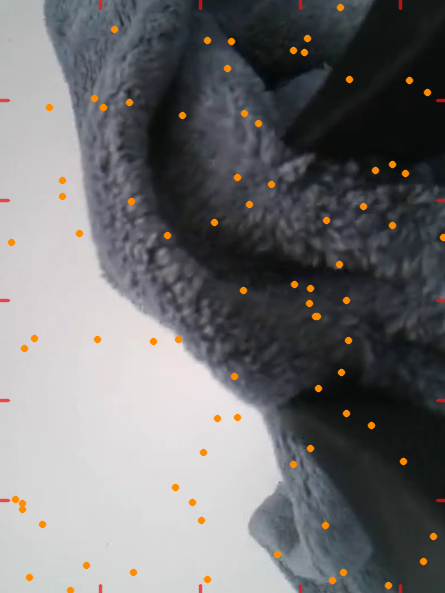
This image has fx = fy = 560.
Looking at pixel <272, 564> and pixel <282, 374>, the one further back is pixel <272, 564>.
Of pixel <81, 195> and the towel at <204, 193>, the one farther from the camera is pixel <81, 195>.
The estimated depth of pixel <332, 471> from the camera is 9.1 centimetres.
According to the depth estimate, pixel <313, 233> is 10.0 centimetres from the camera.
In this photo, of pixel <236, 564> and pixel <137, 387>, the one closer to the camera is pixel <236, 564>.
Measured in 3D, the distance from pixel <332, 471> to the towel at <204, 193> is 5.5 centimetres.
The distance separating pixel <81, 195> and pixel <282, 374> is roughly 24.2 centimetres.
